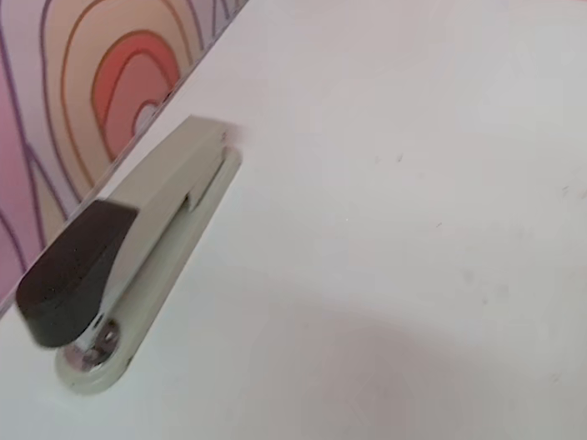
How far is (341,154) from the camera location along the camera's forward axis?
0.35 m

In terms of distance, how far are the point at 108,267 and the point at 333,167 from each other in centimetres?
14.2

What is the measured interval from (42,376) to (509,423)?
225mm

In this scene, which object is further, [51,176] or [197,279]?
[51,176]

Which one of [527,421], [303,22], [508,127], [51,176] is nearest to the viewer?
[527,421]

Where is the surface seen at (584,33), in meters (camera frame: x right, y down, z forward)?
(0.205, -0.123, 0.377)

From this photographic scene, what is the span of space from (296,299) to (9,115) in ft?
0.69

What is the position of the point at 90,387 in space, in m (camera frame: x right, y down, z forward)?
(-0.096, 0.074, 0.279)

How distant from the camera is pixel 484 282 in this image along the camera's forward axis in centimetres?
28.1

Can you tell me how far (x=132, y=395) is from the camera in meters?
0.28

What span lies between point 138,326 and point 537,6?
34.5 centimetres

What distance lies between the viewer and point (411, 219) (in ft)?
1.02

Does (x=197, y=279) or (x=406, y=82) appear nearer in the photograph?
(x=197, y=279)

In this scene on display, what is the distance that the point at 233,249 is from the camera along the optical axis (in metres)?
0.32

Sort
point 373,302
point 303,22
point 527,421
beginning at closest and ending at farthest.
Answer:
point 527,421 → point 373,302 → point 303,22

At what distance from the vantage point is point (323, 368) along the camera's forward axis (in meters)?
0.27

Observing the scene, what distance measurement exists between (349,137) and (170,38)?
201 millimetres

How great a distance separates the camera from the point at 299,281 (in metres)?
0.30

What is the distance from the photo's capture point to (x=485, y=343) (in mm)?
263

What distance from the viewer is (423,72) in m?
0.38

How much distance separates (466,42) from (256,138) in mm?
164

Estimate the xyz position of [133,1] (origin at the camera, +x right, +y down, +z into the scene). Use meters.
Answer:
(-0.117, -0.153, 0.419)

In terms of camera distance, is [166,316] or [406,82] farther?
[406,82]
